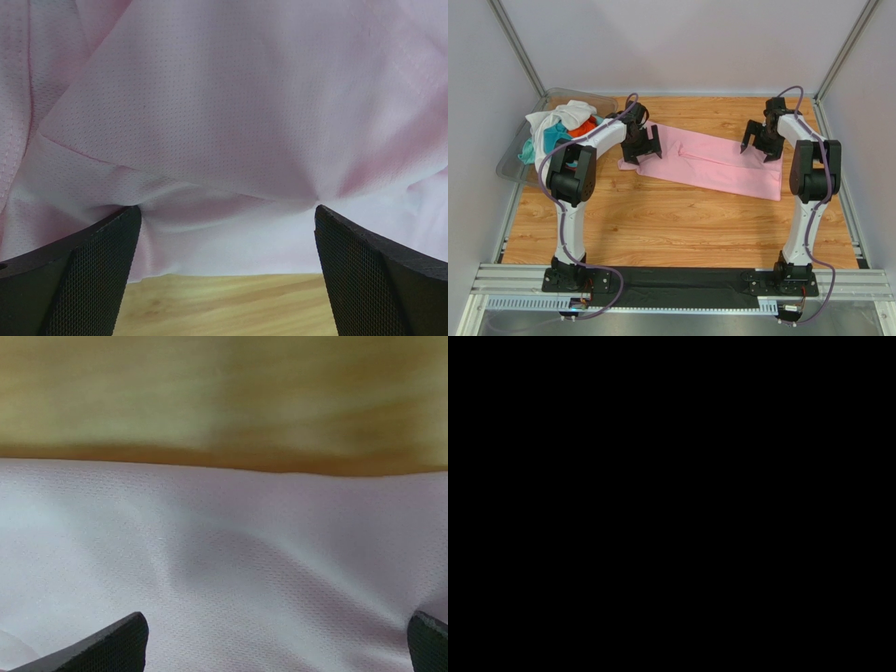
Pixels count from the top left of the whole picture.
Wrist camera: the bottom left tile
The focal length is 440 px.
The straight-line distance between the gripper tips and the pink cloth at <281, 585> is 1.1 centimeters.
